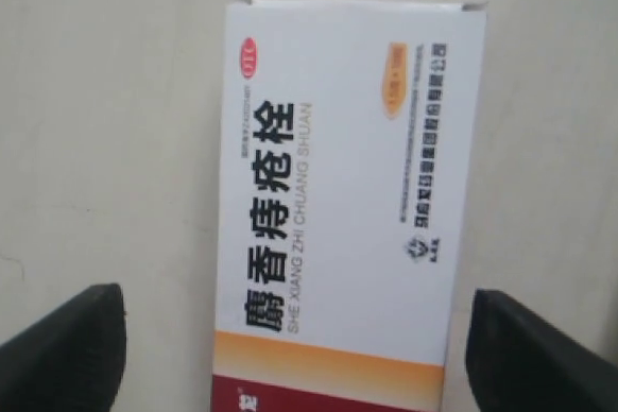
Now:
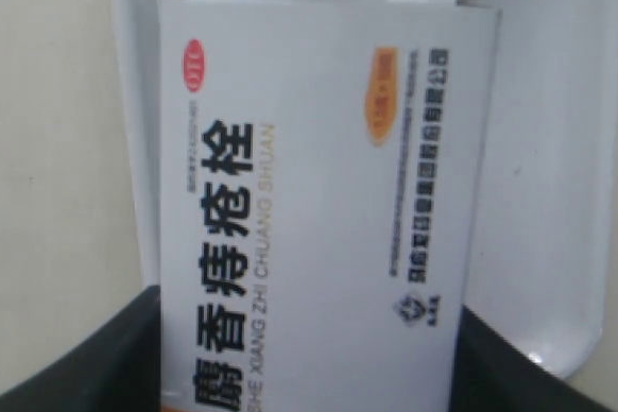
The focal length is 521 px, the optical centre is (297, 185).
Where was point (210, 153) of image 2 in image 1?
moved
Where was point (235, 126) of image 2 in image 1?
moved
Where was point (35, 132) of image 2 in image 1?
[476, 248]
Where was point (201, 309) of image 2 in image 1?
moved
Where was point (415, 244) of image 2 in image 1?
moved
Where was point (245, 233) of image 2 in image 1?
moved
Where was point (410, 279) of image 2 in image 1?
moved
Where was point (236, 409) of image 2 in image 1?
moved
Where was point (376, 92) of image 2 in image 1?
moved
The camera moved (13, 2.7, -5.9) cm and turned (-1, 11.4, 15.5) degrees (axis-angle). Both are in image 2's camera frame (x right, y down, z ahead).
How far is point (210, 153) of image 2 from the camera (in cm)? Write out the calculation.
Same point in image 1: it moved, so can't triangulate
Depth ~ 9.5 cm
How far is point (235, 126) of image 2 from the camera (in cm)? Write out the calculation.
Same point in image 1: it moved, so can't triangulate
Depth ~ 9.3 cm
